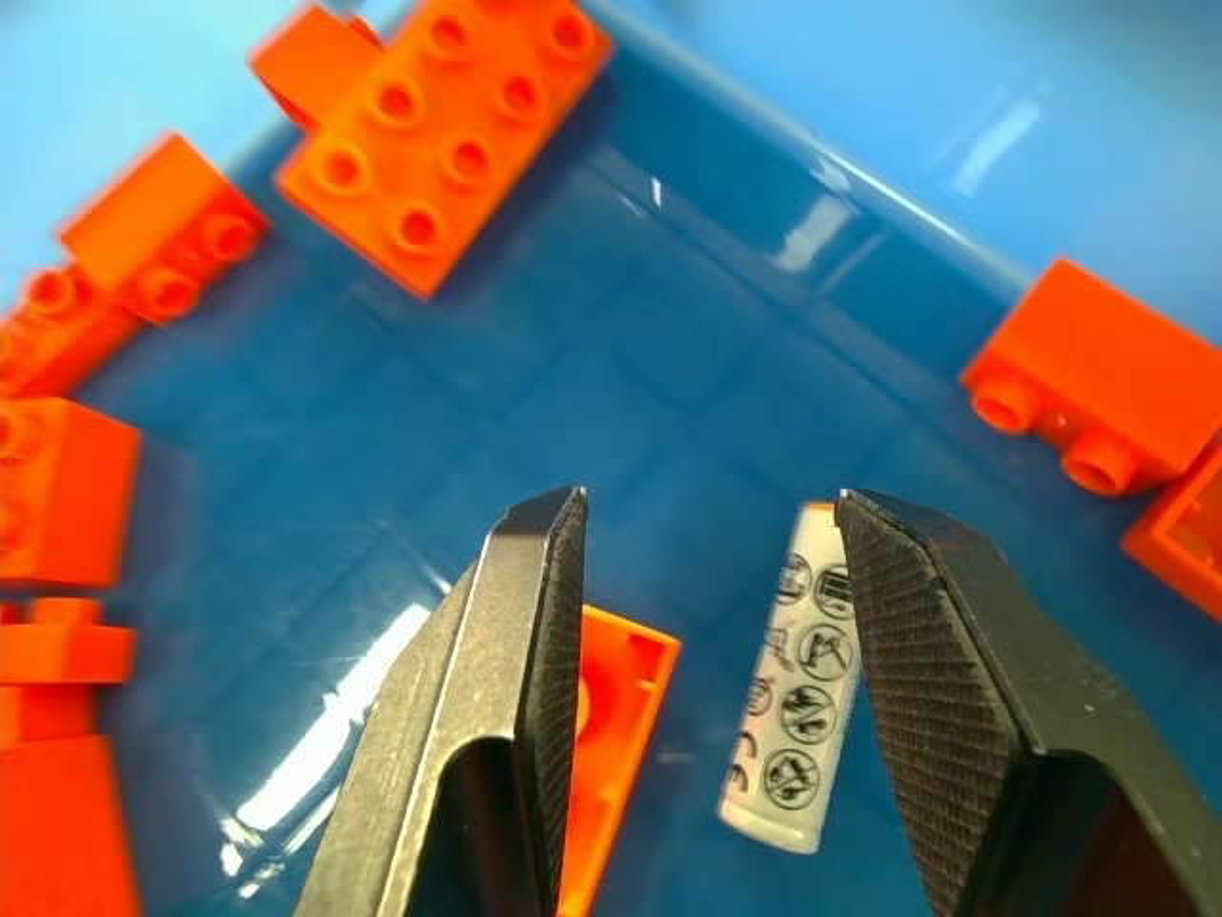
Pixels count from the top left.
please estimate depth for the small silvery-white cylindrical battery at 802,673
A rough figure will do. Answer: Approximately 11 cm.
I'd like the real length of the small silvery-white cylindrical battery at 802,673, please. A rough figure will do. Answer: I'd put the small silvery-white cylindrical battery at 802,673 at 5 cm.
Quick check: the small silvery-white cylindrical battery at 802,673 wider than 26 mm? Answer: no
